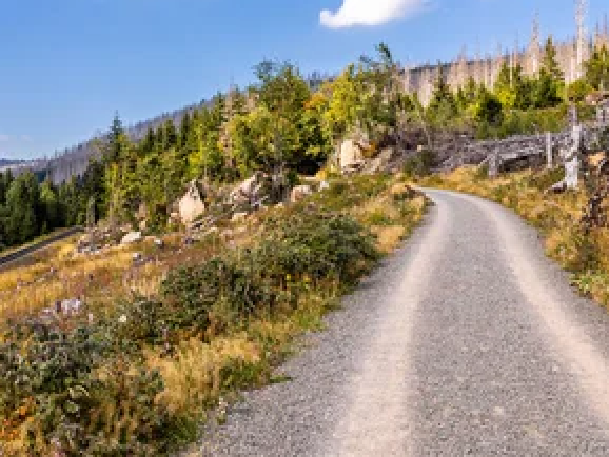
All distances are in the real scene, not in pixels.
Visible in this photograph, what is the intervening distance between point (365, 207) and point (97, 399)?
64.3 feet

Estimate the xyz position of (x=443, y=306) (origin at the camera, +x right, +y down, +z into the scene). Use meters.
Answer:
(2.30, 1.28, 10.75)

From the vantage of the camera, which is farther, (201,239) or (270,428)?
(201,239)

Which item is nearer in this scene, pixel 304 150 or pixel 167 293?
pixel 167 293

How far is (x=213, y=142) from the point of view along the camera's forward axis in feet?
217

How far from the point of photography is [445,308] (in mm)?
10622

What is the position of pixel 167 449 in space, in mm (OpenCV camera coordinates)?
(-1334, 2098, 5815)

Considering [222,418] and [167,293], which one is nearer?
[222,418]

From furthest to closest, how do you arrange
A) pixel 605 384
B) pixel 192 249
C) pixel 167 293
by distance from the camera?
pixel 192 249 → pixel 167 293 → pixel 605 384

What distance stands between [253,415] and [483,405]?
239cm

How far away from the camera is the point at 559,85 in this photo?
73278mm

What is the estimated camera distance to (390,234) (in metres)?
17.9

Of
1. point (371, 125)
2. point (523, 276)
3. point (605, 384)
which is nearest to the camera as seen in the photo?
point (605, 384)

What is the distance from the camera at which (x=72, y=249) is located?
54.7 metres

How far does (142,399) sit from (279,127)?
5154 cm

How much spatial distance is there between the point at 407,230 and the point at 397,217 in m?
2.01

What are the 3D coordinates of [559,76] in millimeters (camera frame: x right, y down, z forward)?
(33222, -20365, 82177)

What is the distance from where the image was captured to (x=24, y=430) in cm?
509

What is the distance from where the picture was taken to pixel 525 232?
18548 mm

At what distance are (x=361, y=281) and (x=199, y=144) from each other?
61.8m

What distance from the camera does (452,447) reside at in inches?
226

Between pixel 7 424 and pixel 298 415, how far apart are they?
2.87 metres

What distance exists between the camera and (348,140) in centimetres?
5225
